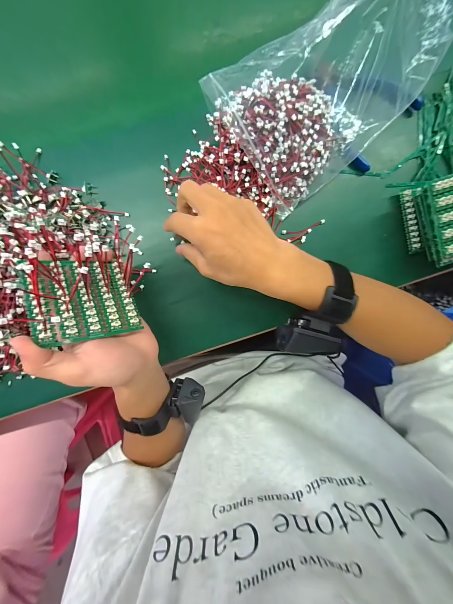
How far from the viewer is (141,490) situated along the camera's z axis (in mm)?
258

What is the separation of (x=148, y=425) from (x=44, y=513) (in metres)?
0.50

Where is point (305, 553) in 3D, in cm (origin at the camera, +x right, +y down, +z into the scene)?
(5.8, 18.5, 17.1)

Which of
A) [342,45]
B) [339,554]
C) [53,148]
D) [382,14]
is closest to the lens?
[339,554]

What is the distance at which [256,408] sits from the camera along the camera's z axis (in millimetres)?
378

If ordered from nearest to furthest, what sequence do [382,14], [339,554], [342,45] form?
[339,554], [382,14], [342,45]

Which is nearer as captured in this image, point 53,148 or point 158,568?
point 158,568

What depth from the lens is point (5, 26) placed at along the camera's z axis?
398mm

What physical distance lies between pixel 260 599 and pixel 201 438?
0.468 ft

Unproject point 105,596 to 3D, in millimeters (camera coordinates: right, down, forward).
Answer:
(-95, 230, 182)

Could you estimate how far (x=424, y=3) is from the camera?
0.674 feet

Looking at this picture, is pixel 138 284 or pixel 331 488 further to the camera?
pixel 138 284

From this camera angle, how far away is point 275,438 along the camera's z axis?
0.28 m

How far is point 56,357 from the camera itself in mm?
184

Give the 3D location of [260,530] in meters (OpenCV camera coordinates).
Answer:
(0.028, 0.190, 0.194)

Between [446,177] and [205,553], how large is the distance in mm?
436

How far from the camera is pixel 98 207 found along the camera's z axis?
0.943 feet

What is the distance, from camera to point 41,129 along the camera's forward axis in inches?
19.33

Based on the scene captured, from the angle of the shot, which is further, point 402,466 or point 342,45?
point 342,45

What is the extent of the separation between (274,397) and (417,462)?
0.19 metres

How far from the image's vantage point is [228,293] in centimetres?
31.5

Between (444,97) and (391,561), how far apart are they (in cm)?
48.9

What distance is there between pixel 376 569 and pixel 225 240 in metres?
0.27
